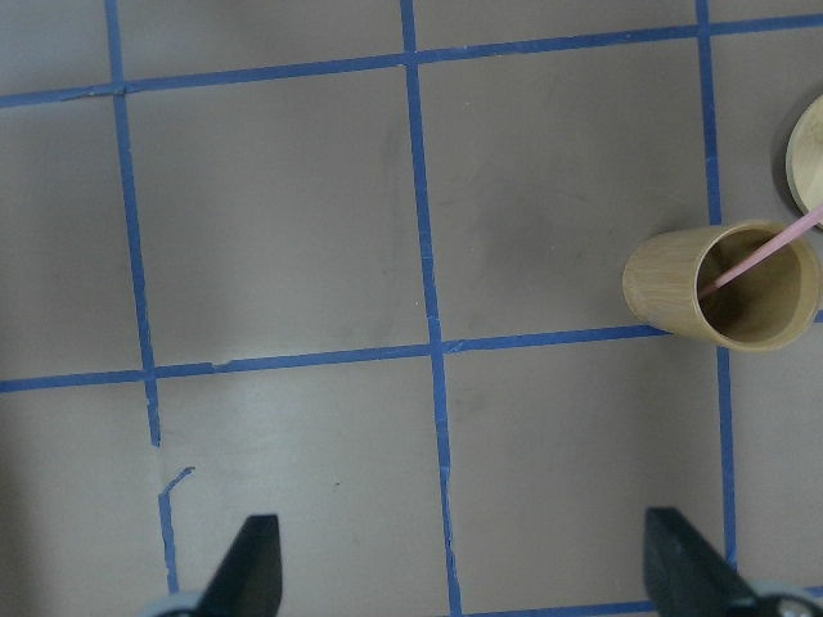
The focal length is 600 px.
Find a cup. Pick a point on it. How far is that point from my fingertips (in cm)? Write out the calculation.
Where the fingertips would meet: pixel (458, 523), depth: about 16.0 cm
Cup: pixel (764, 309), depth: about 41.0 cm
Forward = object depth - fingertip depth = 41.0 - 16.0 = 25.0 cm
Right of the fingertips: about 22.9 cm
Down from the fingertips: about -5.7 cm
Straight-line distance = sqrt(forward^2 + right^2 + down^2) = sqrt(25.0^2 + 22.9^2 + (-5.7)^2) = 34.4 cm
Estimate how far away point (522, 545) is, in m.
0.509
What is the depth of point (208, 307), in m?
0.501
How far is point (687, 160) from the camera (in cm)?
48.2
